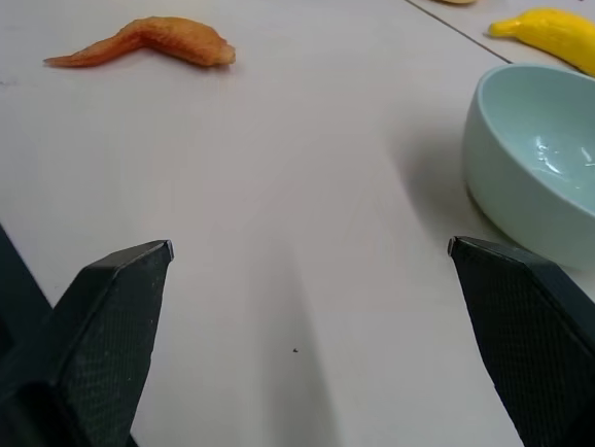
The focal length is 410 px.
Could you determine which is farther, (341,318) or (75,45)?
(75,45)

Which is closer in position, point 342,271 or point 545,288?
point 545,288

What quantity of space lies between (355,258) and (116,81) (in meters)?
0.180

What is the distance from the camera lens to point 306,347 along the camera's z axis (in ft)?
0.551

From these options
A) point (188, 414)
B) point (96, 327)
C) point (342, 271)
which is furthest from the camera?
point (342, 271)

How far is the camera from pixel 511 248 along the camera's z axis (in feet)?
0.278

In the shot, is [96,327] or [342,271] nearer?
[96,327]

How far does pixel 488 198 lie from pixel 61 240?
197 millimetres

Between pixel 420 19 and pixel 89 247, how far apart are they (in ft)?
1.242

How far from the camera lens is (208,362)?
0.156 m

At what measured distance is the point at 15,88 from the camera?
0.224 m

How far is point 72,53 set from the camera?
25.5 centimetres

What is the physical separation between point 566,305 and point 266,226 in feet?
0.497

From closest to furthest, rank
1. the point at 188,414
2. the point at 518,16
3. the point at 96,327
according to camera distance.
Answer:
the point at 96,327 < the point at 188,414 < the point at 518,16

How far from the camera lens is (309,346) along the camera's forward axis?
0.551 ft

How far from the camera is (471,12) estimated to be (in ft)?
1.426

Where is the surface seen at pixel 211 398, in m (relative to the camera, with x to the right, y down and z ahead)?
(-0.031, 0.064, 0.147)

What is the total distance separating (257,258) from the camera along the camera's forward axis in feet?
0.626

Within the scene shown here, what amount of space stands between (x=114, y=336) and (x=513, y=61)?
16.69 inches

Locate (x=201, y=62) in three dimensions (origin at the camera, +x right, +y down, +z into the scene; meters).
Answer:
(-0.062, -0.103, 0.260)

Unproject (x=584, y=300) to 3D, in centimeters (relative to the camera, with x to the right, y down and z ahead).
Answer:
(4.6, 1.2, 6.5)

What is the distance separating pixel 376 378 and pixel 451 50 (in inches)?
12.62

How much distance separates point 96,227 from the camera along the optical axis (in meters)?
0.181
